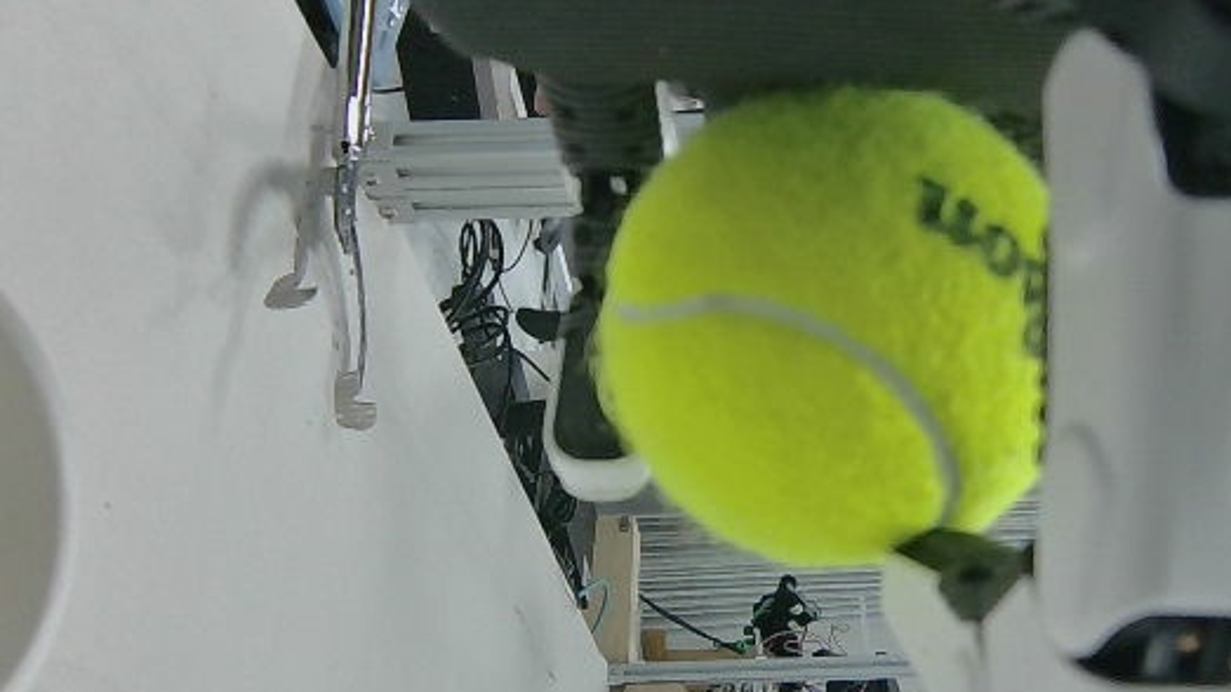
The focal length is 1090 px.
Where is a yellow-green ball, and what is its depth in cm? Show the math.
Position in the image: (824, 316)
Opposite edges: (816, 564), (826, 91)
Size in pixels = √((826 − 816)² + (564 − 91)²) = 473 px
Actual size ≈ 5.2 cm
Distance = focal length × actual size ÷ size in pixels = 1090 × 5.2 ÷ 473 = 12.0 cm
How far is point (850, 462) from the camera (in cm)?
11.2
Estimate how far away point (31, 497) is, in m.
0.224
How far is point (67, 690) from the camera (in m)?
0.370
